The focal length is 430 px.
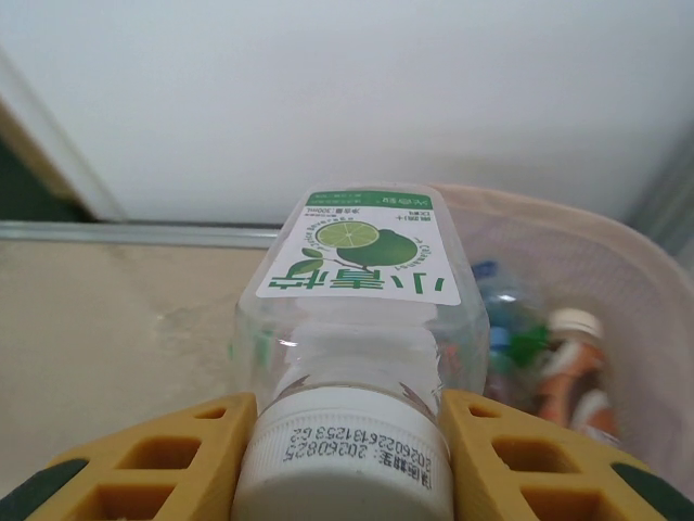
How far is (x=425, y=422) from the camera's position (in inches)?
2.99

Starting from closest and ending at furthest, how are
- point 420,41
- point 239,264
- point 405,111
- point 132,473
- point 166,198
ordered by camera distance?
point 132,473 < point 420,41 < point 405,111 < point 239,264 < point 166,198

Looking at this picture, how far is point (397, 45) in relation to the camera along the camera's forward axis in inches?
20.03

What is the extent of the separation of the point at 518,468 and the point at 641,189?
0.709 m

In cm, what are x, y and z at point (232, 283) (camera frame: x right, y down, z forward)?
(-17.6, 4.1, 67.2)

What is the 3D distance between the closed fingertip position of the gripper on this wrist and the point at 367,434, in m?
0.025

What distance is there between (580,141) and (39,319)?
0.847m

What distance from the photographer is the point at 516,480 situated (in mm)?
59

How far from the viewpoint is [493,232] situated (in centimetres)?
34.9

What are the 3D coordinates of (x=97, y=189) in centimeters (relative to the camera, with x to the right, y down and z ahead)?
(-46.7, -12.9, 80.0)

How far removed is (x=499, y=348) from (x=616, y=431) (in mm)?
90

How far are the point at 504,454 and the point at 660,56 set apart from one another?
1.920 ft

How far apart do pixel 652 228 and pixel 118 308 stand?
0.819 m

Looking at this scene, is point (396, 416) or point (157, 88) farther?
point (157, 88)

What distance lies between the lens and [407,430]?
0.238 ft

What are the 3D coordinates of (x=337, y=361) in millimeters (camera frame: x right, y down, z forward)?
(-1, 23, 93)

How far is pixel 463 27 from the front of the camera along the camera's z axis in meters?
0.481

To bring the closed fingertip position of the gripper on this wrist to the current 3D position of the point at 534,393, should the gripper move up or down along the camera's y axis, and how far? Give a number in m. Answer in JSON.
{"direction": "down", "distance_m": 0.063}

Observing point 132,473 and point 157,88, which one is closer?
point 132,473

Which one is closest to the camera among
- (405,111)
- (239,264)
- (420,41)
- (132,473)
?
(132,473)

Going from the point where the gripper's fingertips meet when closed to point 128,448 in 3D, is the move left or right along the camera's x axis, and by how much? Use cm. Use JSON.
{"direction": "left", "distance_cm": 3.5}

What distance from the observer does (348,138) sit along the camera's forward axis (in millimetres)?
631

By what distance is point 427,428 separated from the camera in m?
0.075

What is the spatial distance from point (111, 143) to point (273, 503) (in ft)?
2.543

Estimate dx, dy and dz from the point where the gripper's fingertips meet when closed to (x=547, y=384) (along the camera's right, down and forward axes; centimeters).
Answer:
(13.8, 5.3, 19.7)

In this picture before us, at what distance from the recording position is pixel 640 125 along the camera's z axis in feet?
1.798

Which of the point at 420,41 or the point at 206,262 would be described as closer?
the point at 420,41
